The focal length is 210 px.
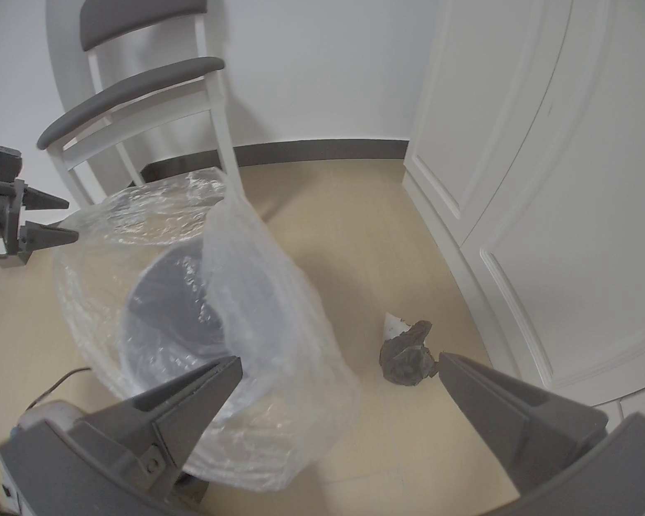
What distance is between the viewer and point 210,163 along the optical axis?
0.799 meters

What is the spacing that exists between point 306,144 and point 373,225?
453 millimetres

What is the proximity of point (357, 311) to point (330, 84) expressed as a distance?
0.749 meters

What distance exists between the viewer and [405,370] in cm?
24.9

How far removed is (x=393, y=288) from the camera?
501 mm

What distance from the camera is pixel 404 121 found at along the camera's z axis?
2.456 ft

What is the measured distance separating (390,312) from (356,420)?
23.6 cm

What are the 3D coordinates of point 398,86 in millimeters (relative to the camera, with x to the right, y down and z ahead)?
(275, -639, 639)

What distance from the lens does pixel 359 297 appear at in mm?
488

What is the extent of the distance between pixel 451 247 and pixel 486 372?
0.534m

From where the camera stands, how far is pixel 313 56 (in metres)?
0.548

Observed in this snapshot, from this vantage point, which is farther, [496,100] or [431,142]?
[431,142]

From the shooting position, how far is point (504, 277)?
330 mm

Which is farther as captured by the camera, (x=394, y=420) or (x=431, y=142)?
(x=431, y=142)

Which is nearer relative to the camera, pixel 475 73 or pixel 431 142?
pixel 475 73

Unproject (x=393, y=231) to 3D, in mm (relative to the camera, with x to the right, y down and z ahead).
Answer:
(210, -77, 613)

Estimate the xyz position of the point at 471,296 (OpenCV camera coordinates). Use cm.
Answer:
(35.7, 9.5, 44.7)

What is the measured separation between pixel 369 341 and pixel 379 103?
0.814 m

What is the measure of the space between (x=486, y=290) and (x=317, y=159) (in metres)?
0.771

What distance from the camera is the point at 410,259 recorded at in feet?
1.811

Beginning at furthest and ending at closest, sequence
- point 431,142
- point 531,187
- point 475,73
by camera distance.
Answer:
point 431,142 > point 475,73 > point 531,187

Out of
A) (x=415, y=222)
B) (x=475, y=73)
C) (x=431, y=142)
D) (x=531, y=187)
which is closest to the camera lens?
(x=531, y=187)

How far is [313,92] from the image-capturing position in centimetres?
64.8
